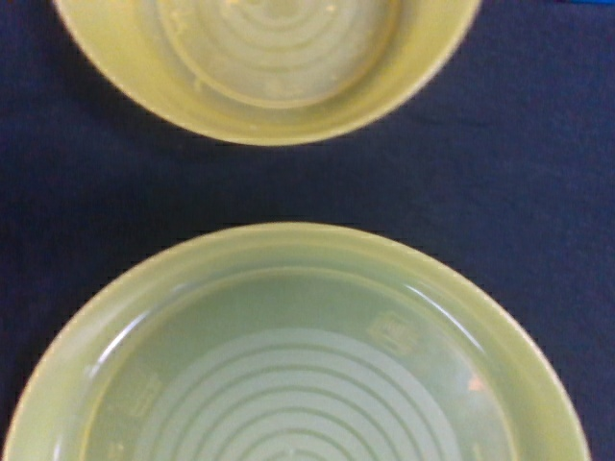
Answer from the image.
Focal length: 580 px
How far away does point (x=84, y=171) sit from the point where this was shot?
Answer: 20.4 centimeters
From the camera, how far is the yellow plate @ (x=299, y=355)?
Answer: 20.1 centimeters
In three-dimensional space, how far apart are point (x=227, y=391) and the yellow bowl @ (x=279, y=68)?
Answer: 11.2 centimeters
